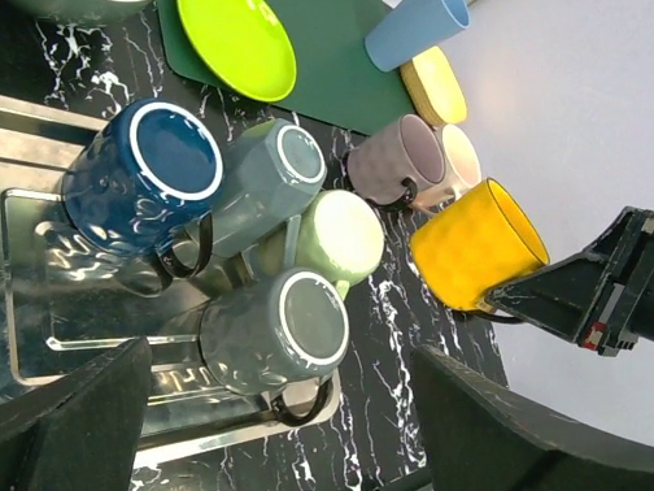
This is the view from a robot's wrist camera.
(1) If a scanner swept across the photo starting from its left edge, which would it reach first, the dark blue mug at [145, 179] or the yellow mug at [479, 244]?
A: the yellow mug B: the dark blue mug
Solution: B
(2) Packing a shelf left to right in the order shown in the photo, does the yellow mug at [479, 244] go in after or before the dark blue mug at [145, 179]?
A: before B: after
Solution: B
